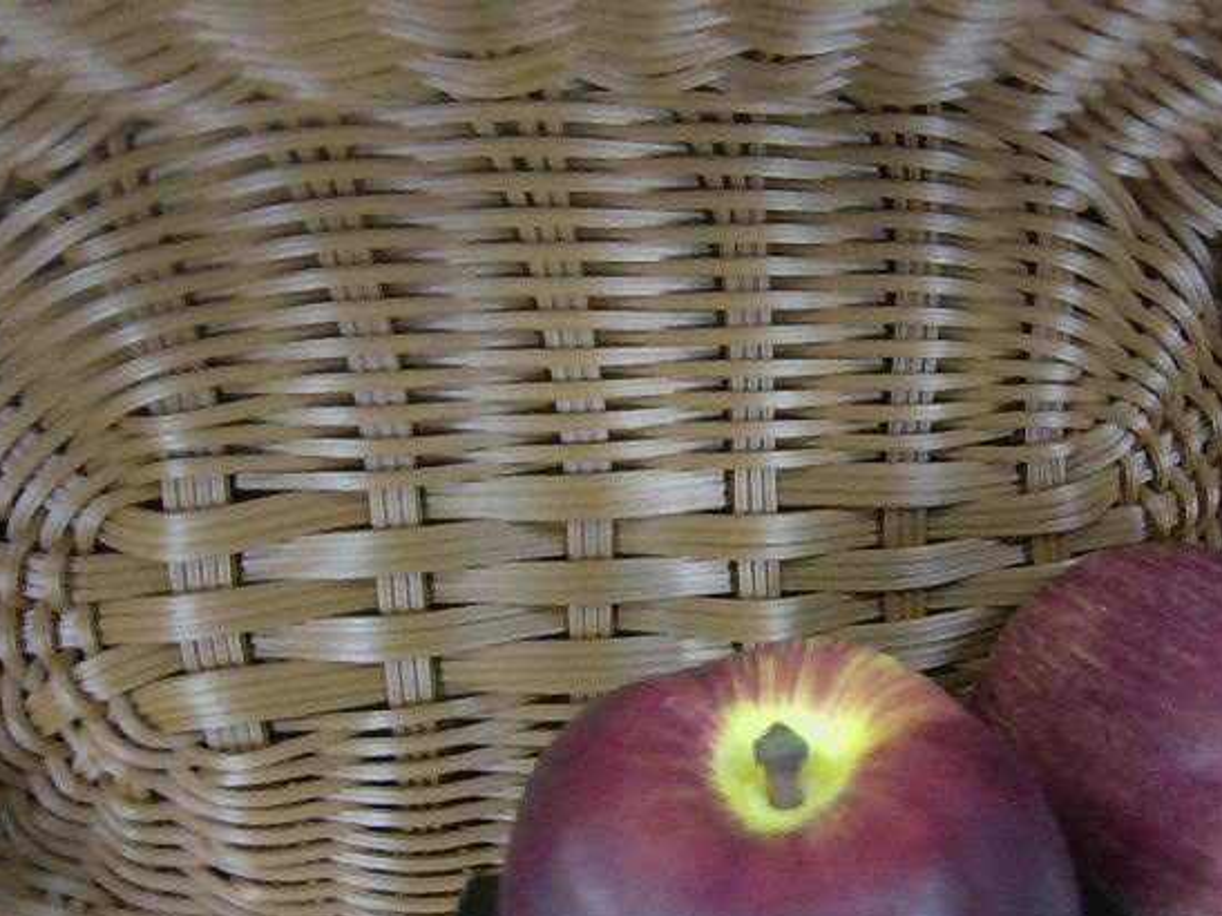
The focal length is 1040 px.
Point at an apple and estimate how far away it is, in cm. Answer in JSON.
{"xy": [780, 865], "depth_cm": 12.4}
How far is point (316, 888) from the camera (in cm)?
19.9
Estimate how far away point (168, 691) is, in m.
0.185
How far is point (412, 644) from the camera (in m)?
0.191
